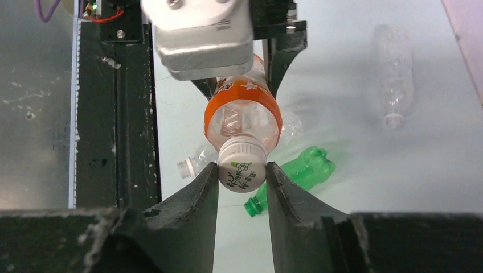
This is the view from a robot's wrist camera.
Query: From the camera's view, to which side is the green bottle at (309, 170) displaced from the gripper, right or left?
Result: right
Query: A time-of-flight sensor at the camera times light round trips. Which gives the longer round trip: the green bottle at (309, 170) or the white cap at (242, 159)?
Result: the green bottle
